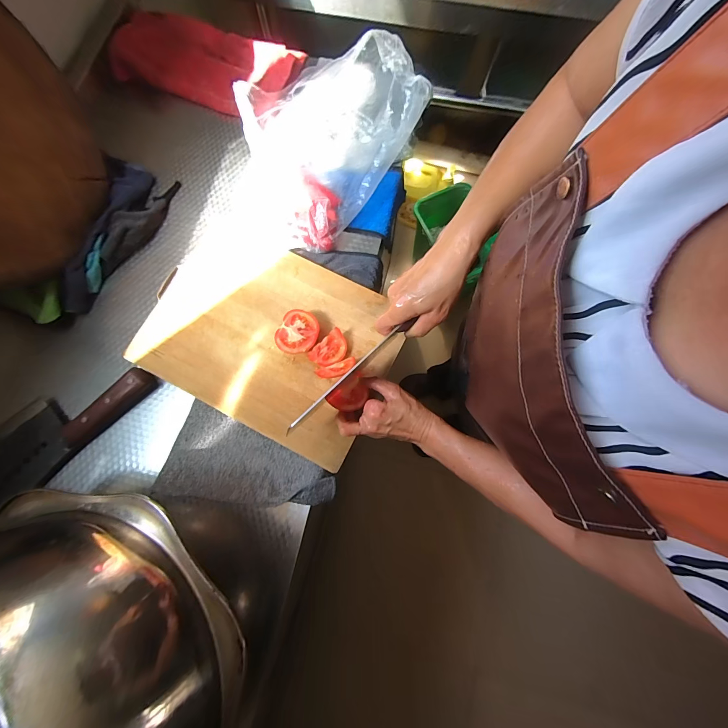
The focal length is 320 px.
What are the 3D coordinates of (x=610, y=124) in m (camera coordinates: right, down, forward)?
(0.135, -0.131, 0.174)

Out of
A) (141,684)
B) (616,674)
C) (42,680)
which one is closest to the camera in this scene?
(42,680)

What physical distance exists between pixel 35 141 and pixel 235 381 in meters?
0.41

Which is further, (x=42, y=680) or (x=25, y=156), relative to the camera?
(x=25, y=156)

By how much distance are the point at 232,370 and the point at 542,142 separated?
17.63 inches

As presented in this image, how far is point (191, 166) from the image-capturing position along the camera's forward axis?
55.7 centimetres

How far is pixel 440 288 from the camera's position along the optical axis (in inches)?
12.67

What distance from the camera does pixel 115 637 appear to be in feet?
1.02

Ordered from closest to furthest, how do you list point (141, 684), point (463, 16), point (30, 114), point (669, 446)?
point (669, 446)
point (141, 684)
point (30, 114)
point (463, 16)

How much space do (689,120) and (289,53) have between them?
2.272ft

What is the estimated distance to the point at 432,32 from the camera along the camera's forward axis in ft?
2.36

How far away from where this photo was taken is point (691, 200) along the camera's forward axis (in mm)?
146

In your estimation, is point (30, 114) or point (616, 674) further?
point (616, 674)

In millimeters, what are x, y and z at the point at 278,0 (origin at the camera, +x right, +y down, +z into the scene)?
(-187, -794, 694)

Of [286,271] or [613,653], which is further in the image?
[613,653]

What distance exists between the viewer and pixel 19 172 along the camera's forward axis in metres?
0.42

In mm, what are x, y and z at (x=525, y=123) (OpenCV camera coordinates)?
(154, -228, 302)

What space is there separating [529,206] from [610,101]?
0.06 metres

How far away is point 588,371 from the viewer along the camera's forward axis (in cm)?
18.9

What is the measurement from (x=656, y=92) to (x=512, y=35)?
870 mm

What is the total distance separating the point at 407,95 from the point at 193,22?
43.5 cm

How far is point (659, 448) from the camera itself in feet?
0.55

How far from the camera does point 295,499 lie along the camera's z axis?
43.7 centimetres
